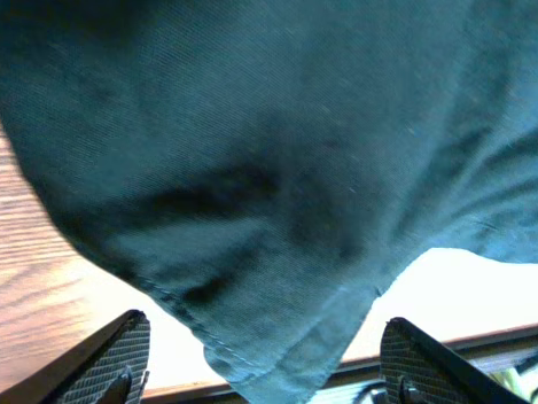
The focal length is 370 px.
- vertical fingertip jog to the dark fabric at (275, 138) in wrist frame: up 3.7 cm
- the dark fabric L-R distance from jaws: right 0.3 cm
